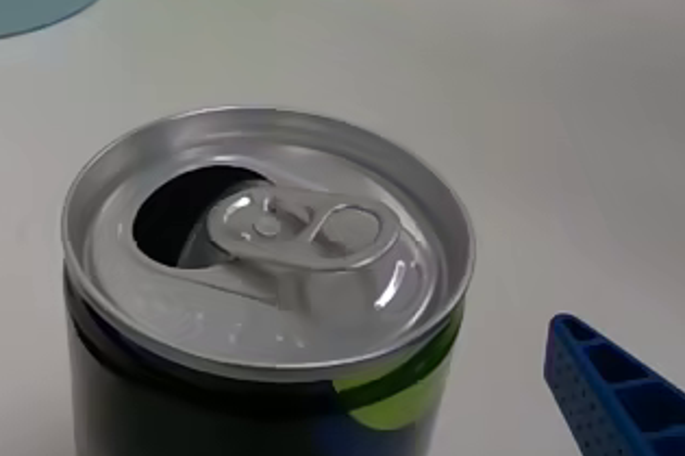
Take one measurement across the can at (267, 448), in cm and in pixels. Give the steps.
Real size ≈ 4.6 cm
Endpoints: (77, 448), (427, 448)
Size in pixels = 427 - 77 = 350 px
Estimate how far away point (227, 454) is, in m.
0.096
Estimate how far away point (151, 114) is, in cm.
32.3
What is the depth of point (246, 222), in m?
0.112
